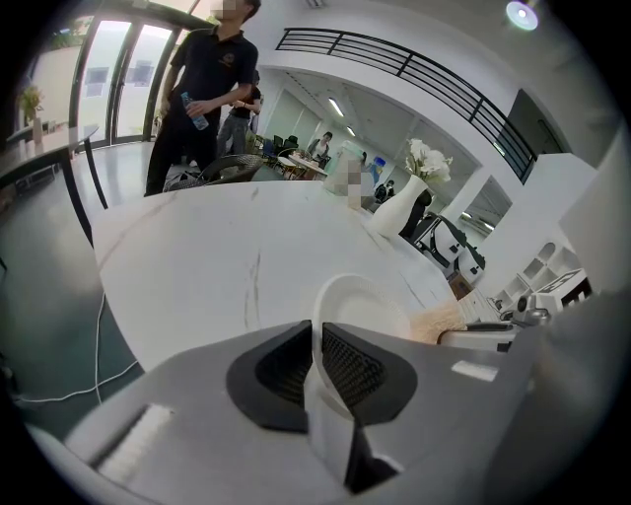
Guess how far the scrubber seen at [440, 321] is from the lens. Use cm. 12.7
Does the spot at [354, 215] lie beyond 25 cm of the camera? yes
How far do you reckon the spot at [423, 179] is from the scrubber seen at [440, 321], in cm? 38.6
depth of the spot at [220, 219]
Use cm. 16.7
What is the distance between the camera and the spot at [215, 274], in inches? 4.6
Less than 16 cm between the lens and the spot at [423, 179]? no
